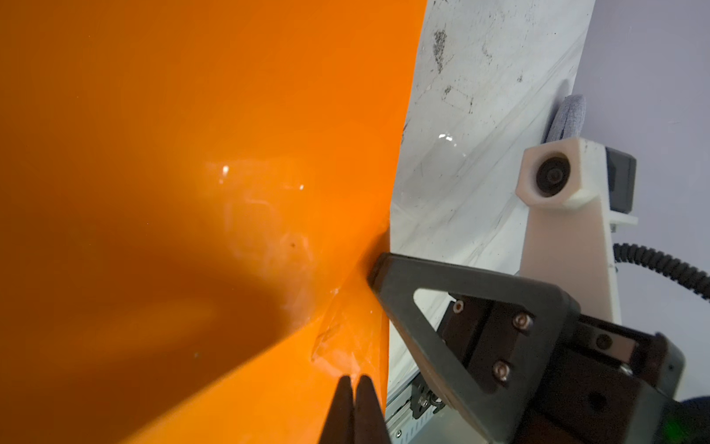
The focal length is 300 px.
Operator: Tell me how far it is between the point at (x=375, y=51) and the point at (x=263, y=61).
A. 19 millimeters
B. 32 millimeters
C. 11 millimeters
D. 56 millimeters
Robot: B
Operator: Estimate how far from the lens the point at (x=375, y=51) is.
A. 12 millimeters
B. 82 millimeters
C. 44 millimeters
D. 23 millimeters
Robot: B
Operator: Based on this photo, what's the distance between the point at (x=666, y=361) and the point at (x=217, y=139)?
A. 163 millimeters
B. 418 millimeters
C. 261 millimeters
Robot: A
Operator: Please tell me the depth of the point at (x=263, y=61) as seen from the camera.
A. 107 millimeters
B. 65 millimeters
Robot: B
